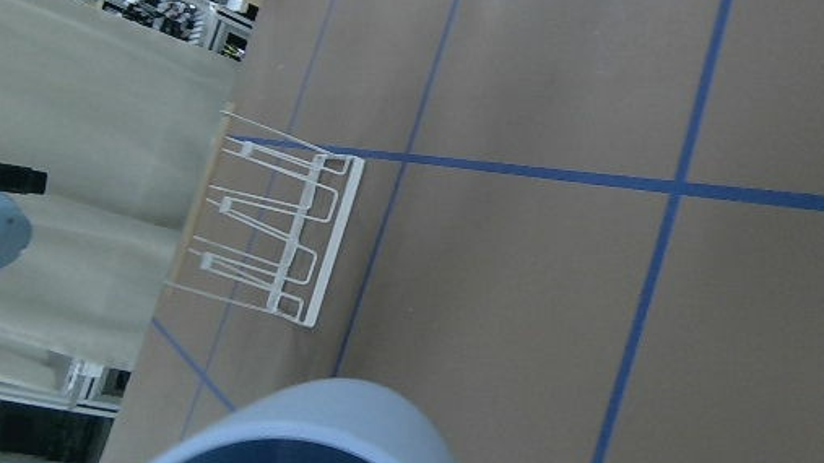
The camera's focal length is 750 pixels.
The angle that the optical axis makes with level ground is 32 degrees.
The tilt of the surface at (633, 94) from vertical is 90 degrees.
